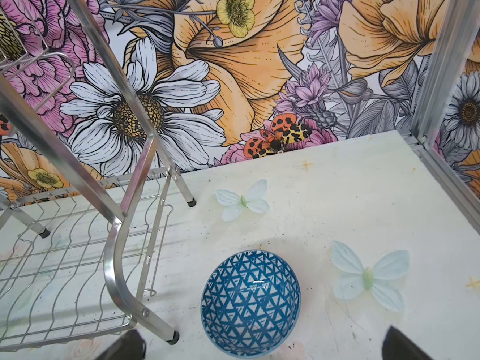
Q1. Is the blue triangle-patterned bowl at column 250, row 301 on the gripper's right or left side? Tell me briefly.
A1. Left, judging by the image.

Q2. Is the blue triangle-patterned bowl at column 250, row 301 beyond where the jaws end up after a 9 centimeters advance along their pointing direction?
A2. yes

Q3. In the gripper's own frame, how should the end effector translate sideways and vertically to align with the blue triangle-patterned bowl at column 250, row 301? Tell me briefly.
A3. You'd move 1.2 centimeters left and 17.1 centimeters down.

